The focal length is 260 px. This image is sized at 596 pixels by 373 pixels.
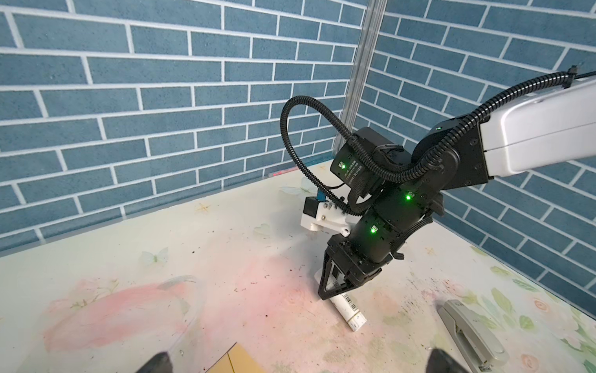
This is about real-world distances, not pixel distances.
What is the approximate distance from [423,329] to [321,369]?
0.604 ft

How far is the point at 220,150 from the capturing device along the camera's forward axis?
610 mm

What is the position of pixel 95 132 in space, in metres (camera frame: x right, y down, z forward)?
(-0.330, -0.081, 0.437)

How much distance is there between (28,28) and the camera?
34.8cm

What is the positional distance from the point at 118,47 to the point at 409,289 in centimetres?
60.2

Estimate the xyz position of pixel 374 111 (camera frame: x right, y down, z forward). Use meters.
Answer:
(0.225, -0.201, 0.798)

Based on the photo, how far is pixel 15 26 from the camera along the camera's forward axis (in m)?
0.340

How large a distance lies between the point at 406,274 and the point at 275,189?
344 mm

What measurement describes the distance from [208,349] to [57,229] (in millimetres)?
360

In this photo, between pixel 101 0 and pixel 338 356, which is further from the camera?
pixel 101 0

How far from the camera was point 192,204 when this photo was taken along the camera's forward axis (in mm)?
561

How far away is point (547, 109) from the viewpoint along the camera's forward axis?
22.4cm

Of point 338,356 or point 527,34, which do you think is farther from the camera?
point 527,34

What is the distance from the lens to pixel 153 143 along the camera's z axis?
0.506m

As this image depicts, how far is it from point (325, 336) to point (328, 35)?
0.619m

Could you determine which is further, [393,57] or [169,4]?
[393,57]

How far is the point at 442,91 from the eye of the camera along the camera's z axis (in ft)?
2.141

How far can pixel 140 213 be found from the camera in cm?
54.8

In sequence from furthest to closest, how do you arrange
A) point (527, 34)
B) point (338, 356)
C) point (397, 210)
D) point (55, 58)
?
point (527, 34) → point (55, 58) → point (338, 356) → point (397, 210)

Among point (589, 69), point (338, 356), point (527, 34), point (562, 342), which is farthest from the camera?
point (527, 34)

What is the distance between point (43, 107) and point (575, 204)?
36.53 inches

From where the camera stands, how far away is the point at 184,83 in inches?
19.50

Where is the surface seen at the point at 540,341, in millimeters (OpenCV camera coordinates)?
(406, 242, 423)
